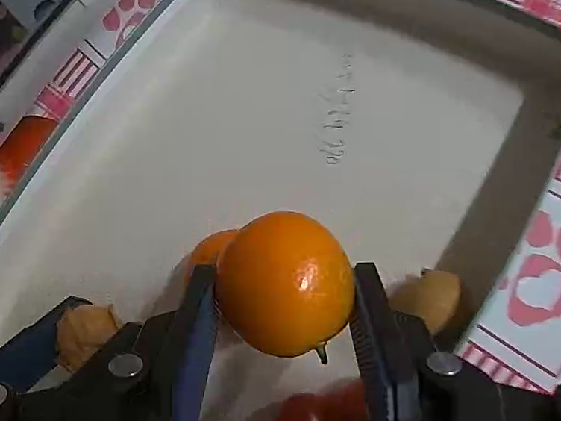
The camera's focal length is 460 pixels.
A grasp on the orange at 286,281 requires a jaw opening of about 0.034 m.
